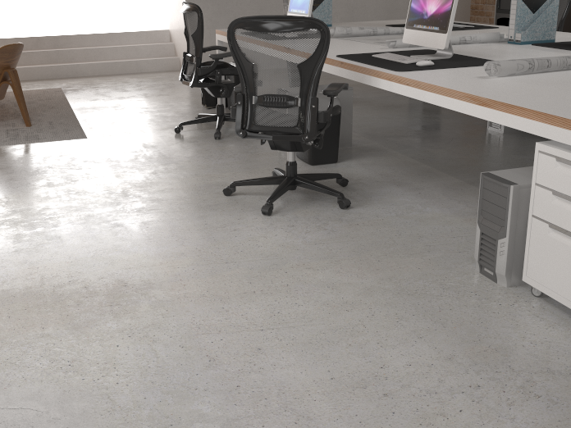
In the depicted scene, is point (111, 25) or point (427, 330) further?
point (111, 25)

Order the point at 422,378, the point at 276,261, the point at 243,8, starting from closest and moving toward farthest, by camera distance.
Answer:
1. the point at 422,378
2. the point at 276,261
3. the point at 243,8

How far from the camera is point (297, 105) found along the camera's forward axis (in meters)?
3.97

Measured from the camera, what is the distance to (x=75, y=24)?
11981 millimetres

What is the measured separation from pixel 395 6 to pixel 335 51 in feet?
19.0

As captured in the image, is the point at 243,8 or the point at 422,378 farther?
the point at 243,8

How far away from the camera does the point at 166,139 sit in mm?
5916

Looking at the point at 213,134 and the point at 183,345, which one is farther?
the point at 213,134

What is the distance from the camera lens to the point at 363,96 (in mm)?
7740

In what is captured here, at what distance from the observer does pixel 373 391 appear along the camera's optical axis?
7.89 feet

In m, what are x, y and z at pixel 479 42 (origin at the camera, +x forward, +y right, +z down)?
(5.23, 1.37, -1.22)

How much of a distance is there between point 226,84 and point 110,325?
3.58 m

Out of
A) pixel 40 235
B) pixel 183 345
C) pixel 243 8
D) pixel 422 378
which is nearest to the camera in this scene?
pixel 422 378

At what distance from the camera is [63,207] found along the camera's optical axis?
4.25m

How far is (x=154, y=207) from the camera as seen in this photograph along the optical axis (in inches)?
166

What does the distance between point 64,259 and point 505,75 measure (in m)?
2.38

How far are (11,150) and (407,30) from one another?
125 inches

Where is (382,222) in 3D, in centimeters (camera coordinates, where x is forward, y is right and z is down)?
(396, 52, 5)

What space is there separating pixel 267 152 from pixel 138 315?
9.01ft

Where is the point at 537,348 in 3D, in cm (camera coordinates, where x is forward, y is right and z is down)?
(268, 90, 48)

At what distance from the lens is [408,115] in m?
6.74

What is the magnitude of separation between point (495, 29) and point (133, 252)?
13.4ft

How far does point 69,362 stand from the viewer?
8.41 feet
